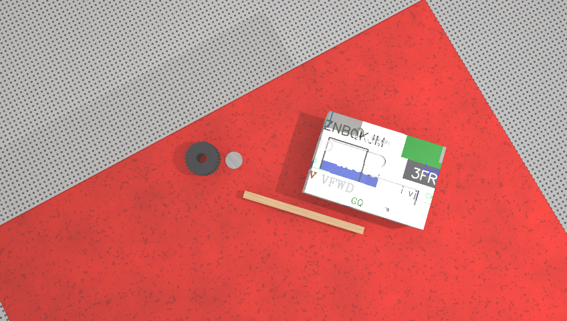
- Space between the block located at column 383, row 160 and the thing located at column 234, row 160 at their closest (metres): 0.082
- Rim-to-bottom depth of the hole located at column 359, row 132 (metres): 0.005
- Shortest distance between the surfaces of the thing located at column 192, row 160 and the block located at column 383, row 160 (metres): 0.107
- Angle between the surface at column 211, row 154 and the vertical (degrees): 90
